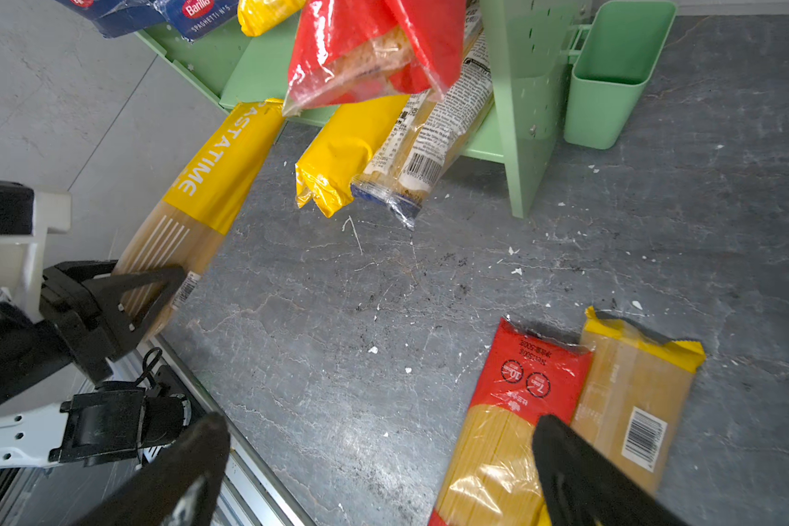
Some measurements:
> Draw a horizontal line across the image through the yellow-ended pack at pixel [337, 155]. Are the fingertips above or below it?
below
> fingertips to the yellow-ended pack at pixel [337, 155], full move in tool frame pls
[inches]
2.0 in left, 1.0 in up, 10.0 in forward
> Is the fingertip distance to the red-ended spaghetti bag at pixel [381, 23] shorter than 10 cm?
no
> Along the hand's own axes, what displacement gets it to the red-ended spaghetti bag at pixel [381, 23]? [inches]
0.1 in left, 4.2 in up, 3.3 in forward
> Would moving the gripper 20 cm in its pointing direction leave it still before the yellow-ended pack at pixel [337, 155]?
yes
